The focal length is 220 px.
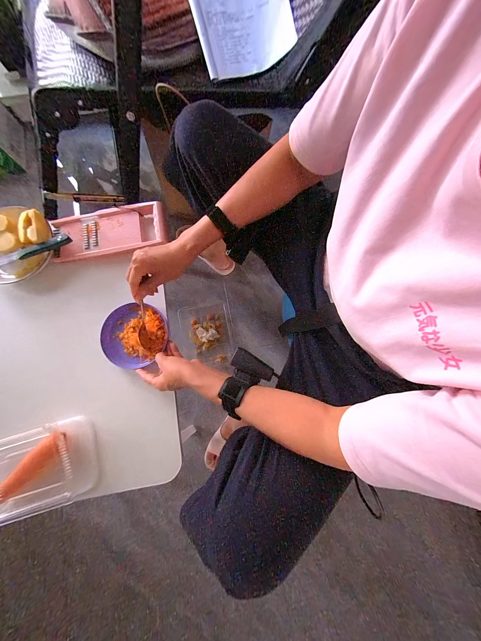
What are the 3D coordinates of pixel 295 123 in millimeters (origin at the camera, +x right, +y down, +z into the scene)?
(71, -253, 283)

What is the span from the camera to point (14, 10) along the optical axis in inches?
28.12

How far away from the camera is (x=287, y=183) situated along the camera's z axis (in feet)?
1.125

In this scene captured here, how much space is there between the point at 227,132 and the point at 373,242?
1.834 ft

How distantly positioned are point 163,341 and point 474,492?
0.442m

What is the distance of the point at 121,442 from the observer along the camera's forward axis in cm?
43.9

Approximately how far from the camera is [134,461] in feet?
1.402

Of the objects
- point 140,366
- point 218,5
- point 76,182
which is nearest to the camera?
point 140,366

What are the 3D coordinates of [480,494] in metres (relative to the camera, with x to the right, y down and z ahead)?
(0.155, 0.112, 0.142)

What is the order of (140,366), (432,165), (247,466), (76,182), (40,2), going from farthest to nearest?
(76,182) → (40,2) → (140,366) → (247,466) → (432,165)

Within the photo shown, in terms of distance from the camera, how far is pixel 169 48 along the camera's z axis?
487mm

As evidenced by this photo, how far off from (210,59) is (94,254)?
52.1 cm

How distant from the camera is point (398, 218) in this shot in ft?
0.644

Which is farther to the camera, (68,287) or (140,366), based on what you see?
(68,287)

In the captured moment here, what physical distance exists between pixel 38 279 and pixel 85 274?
89mm

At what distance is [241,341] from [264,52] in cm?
75.7

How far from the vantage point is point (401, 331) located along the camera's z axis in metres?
0.203

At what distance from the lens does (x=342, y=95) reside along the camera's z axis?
0.219 m

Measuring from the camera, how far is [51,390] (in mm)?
484

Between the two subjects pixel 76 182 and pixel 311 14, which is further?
pixel 76 182

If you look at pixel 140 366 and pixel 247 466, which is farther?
pixel 140 366

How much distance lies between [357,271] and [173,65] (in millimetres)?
652

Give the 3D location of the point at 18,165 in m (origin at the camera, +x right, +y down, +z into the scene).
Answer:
(-0.852, -0.598, 0.847)
